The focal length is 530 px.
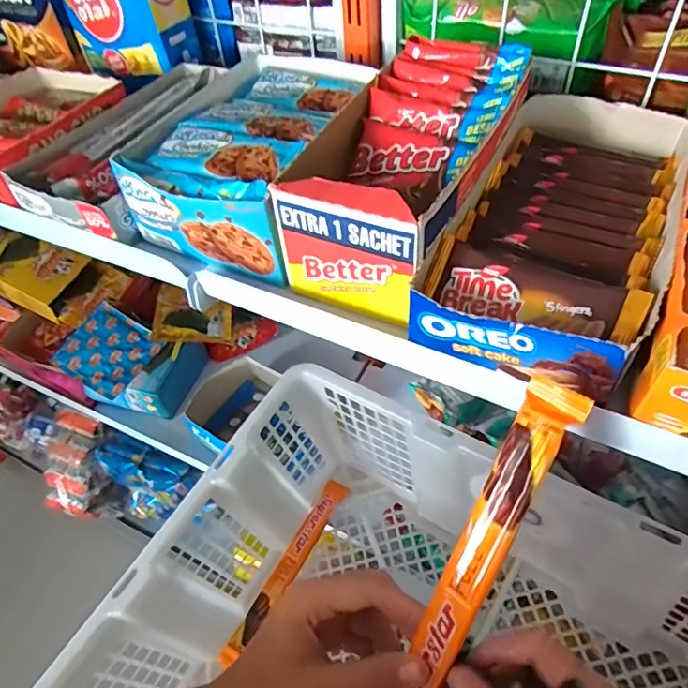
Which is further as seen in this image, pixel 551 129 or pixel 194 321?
pixel 194 321

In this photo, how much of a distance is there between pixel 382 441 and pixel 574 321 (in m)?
0.25

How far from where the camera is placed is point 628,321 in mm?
285

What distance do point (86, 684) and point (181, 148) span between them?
1.342 feet

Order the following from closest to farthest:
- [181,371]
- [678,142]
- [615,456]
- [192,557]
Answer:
[678,142]
[192,557]
[615,456]
[181,371]

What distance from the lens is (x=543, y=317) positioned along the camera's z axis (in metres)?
0.30

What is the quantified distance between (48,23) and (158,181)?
1.210ft

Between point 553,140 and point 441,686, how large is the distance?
40.5 cm

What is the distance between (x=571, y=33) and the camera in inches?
17.08

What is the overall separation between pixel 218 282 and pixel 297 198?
0.411ft

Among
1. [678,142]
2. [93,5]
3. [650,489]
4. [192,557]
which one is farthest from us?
[650,489]

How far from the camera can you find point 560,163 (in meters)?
0.40

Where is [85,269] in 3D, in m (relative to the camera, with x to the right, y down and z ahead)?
(-0.402, -0.116, 0.820)

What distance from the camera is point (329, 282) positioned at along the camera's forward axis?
35.2 cm

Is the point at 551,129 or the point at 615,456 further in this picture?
the point at 615,456

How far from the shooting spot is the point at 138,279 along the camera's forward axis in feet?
2.78

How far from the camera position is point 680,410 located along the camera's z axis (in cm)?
25.4

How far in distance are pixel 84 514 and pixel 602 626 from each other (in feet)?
3.02

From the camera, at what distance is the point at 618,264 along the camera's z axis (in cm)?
32.7

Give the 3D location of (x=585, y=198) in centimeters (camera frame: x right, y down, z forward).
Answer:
(17.1, -10.3, 37.2)

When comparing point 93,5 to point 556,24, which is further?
point 93,5

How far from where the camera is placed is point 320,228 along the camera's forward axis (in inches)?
12.56

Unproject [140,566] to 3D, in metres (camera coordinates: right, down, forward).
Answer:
(-0.161, 0.176, 0.415)
